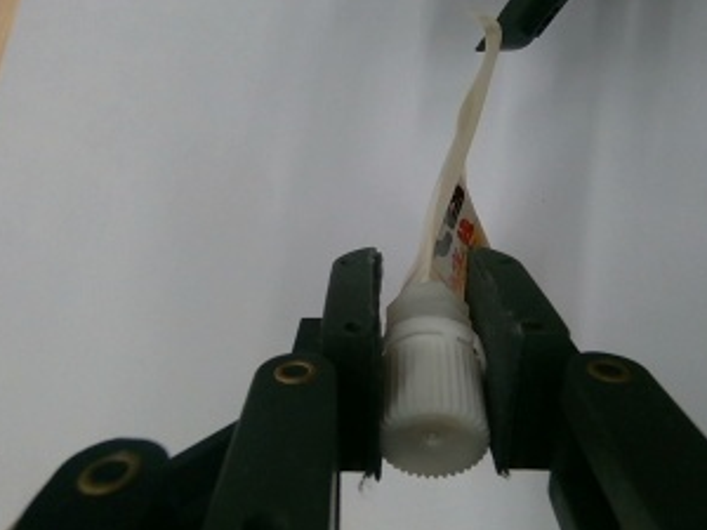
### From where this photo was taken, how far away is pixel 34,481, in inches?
12.3 inches

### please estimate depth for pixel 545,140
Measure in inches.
10.1 inches

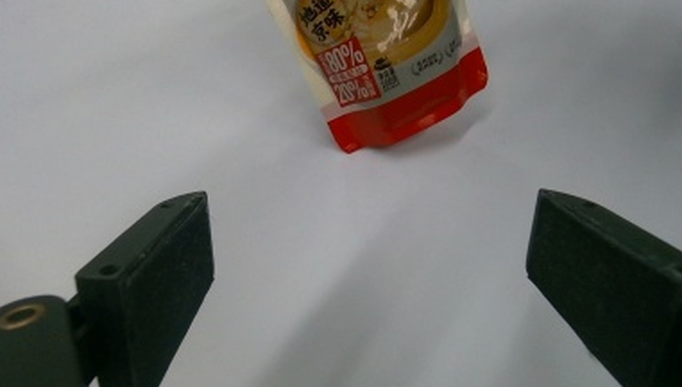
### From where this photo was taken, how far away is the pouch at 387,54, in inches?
6.7 inches

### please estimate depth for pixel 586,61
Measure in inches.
10.1 inches

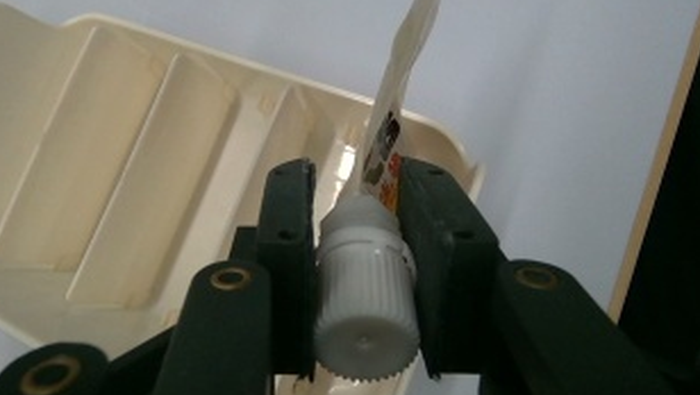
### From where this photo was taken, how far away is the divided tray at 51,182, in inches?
9.4 inches

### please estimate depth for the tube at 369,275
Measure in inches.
3.4 inches

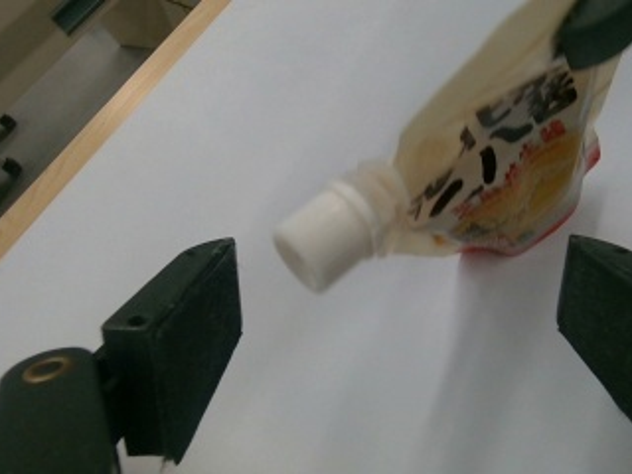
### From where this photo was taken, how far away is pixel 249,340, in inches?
9.7 inches

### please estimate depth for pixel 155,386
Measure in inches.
2.8 inches

